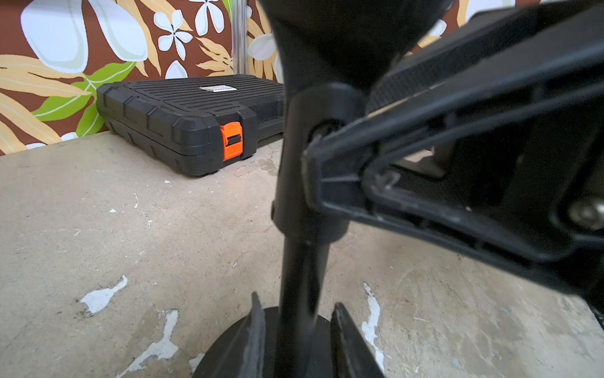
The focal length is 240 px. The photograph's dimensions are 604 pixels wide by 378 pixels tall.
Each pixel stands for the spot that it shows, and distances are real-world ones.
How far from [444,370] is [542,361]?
0.084 m

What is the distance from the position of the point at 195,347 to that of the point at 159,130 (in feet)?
0.860

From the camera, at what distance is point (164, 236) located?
24.1cm

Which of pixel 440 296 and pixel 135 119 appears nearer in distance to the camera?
pixel 440 296

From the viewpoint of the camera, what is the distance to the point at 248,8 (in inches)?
26.33

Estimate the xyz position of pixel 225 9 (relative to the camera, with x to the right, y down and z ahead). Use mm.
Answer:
(-212, -467, 646)

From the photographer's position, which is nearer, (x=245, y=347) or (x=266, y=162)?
(x=245, y=347)

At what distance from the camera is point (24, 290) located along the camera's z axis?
182 mm

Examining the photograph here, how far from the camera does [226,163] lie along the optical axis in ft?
1.202

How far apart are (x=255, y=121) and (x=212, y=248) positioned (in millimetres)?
209

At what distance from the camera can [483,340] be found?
0.630 feet

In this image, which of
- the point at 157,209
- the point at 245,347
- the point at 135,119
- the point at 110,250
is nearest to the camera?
the point at 245,347

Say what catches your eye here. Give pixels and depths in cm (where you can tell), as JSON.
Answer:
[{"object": "worktop", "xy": [74, 231], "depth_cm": 23.4}, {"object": "pole", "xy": [305, 261]}, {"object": "case", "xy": [184, 121], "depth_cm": 29.7}, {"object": "glossy orange latch", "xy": [231, 141], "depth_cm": 34.4}]

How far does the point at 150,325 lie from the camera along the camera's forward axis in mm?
172

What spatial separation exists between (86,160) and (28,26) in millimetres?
209

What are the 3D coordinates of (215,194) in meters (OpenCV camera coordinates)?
(-0.114, 0.006, 0.309)

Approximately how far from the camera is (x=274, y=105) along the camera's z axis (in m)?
0.466

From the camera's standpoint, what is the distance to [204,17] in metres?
0.595
